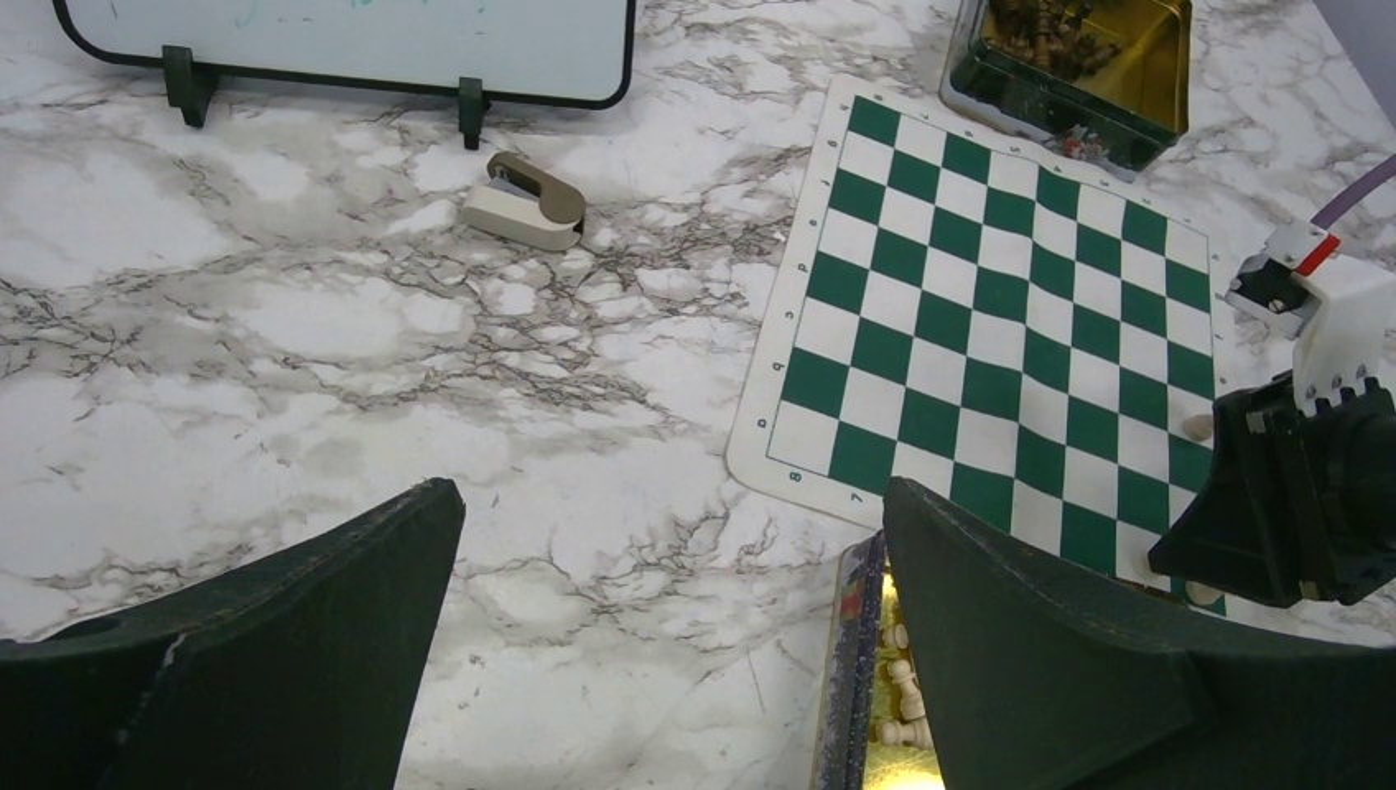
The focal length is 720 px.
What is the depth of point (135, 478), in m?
0.326
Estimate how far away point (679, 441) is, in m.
0.390
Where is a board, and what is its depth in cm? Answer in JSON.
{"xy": [540, 48], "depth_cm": 41.3}
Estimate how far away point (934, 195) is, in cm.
50.0
